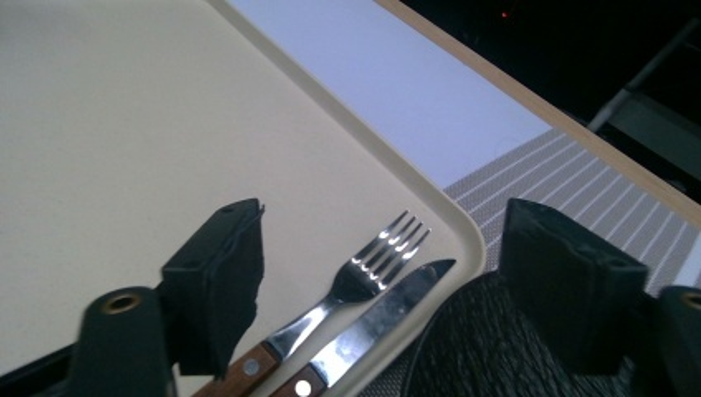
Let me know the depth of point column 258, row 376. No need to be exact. It's about 14 cm away.
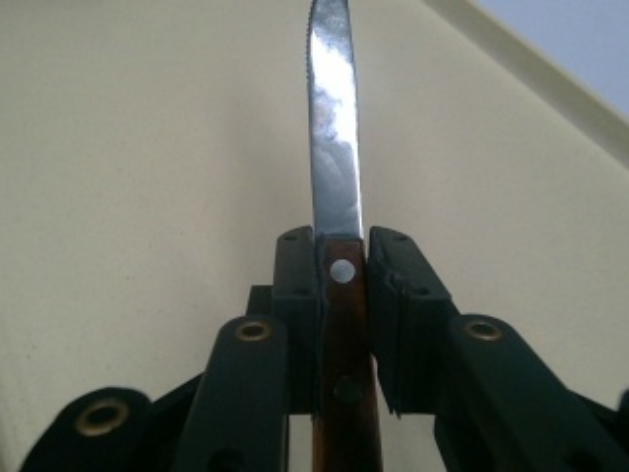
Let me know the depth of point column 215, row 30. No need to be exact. It's about 22 cm away.
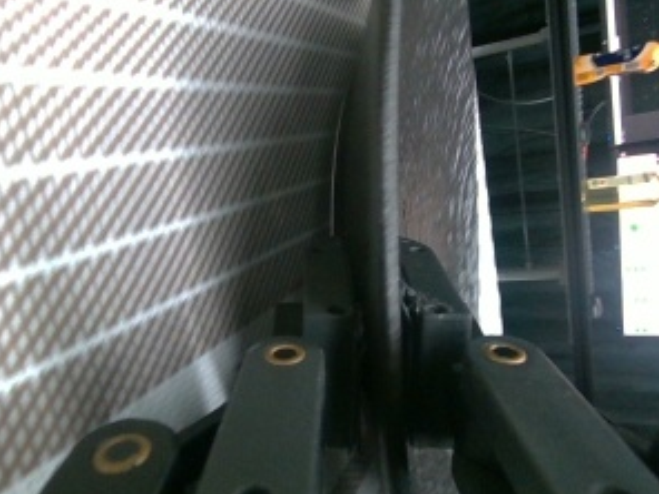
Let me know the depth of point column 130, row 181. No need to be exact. It's about 8 cm away.
